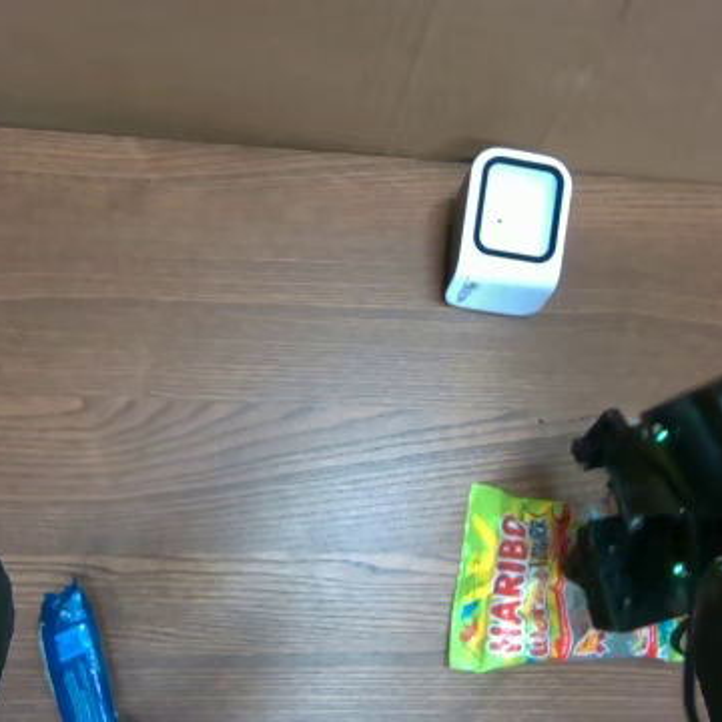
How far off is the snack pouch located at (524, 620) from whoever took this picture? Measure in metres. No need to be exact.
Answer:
The depth of the snack pouch located at (524, 620) is 0.51 m.
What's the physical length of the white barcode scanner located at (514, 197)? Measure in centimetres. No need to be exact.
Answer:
Tip to tip, the white barcode scanner located at (514, 197) measures about 14 cm.
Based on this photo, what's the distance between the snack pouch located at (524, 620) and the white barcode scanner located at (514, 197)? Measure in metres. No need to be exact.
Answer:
The estimated distance from the white barcode scanner located at (514, 197) to the snack pouch located at (524, 620) is 0.35 m.
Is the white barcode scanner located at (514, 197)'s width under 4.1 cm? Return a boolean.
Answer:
False
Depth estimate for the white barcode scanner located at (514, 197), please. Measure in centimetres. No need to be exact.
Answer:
Seen from the camera, the white barcode scanner located at (514, 197) lies at a depth of 55 cm.
